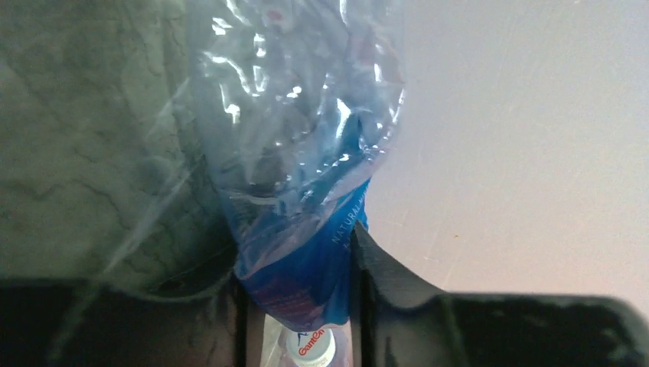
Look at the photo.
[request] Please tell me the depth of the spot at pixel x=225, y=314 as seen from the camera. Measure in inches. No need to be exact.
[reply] 3 inches from the camera.
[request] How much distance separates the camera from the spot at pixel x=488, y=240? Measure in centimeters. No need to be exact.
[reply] 19 centimeters or so.
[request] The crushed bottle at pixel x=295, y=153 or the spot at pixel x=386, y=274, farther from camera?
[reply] The crushed bottle at pixel x=295, y=153 is the farther one.
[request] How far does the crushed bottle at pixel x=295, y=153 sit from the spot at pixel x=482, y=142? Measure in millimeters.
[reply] approx 96 millimeters
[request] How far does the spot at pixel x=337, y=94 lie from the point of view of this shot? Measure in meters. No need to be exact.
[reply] I'd estimate 0.14 meters.
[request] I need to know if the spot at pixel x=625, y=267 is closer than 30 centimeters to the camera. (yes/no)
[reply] yes
